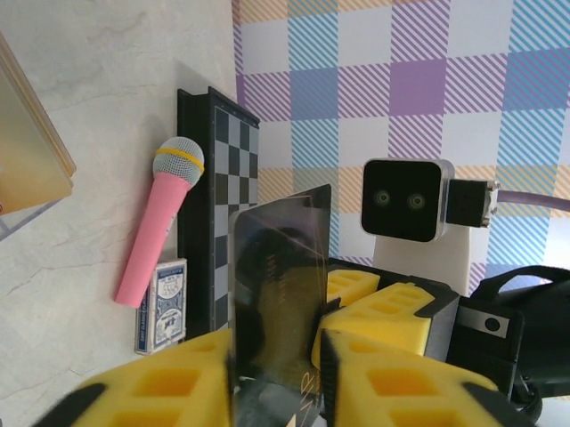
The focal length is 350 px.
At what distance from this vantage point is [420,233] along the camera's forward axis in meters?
0.18

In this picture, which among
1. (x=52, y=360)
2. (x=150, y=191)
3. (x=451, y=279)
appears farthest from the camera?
(x=150, y=191)

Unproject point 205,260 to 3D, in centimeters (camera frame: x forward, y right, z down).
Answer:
(41.6, -8.9, 5.4)

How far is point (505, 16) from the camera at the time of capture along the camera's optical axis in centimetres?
53.5

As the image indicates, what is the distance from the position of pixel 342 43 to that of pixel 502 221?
407mm

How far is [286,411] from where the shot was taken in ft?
0.32

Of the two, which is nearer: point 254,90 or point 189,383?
point 189,383

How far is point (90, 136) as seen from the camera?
288 millimetres

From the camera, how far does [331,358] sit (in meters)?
0.08

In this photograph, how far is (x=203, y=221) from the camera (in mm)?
414

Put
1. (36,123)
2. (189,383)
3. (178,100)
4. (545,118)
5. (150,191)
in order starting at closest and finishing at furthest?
(189,383), (36,123), (150,191), (178,100), (545,118)

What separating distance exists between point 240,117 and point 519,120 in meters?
0.45

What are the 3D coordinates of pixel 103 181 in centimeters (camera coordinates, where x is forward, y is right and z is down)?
(30.3, -15.4, -2.9)

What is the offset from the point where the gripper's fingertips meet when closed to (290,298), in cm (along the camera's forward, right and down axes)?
(0.1, 0.2, -1.3)

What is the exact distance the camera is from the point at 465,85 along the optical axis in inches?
22.46

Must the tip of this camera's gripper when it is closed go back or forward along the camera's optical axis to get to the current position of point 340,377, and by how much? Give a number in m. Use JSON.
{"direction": "back", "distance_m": 0.024}

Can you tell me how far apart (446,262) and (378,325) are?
0.291 ft

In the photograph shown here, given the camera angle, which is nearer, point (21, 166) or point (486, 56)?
point (21, 166)

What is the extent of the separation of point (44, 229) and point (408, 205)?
24.6 cm

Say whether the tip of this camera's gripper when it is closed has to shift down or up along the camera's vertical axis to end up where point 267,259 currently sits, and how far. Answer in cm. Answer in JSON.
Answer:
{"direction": "up", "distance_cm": 2.5}

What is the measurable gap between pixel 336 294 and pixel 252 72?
1.961 ft

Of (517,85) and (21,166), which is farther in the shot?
(517,85)

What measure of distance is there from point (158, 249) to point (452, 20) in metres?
0.57

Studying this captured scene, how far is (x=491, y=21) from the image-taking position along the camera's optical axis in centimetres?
54.1

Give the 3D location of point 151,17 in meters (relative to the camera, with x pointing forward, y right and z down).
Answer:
(0.362, -0.134, -0.206)

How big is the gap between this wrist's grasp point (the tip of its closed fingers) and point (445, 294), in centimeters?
8.6

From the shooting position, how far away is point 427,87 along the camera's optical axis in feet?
1.92
